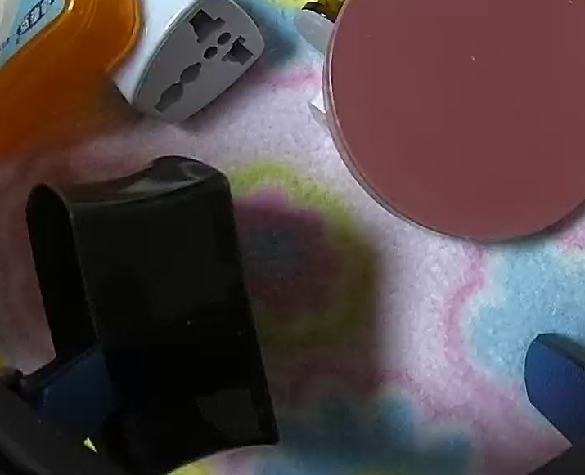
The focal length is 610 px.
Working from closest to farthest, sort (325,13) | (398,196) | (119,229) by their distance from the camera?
(119,229)
(398,196)
(325,13)

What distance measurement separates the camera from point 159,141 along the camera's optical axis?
170 mm

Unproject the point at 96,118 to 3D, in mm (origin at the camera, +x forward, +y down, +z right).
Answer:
(176, -35, -60)

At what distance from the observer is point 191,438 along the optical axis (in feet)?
0.387

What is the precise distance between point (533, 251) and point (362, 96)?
58 mm

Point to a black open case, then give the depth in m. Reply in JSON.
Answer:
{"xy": [162, 295], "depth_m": 0.111}

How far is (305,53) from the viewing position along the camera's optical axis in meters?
0.166

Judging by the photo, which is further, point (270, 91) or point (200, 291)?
point (270, 91)

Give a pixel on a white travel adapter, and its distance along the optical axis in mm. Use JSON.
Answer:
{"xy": [192, 42], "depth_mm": 144}

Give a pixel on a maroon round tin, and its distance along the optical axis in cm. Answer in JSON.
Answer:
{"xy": [472, 83], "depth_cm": 13.0}

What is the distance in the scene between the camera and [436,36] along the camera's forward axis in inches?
5.07

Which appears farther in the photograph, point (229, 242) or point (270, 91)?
point (270, 91)

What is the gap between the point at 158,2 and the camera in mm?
138

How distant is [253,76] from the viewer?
168 millimetres

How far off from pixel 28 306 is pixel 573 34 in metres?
0.167

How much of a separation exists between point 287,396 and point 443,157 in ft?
0.230

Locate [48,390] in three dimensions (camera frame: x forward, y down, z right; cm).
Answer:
(9.6, 2.6, -4.2)

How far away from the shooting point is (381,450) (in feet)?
0.470

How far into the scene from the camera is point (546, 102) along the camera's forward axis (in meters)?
0.130

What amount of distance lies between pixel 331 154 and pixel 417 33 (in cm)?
4.3
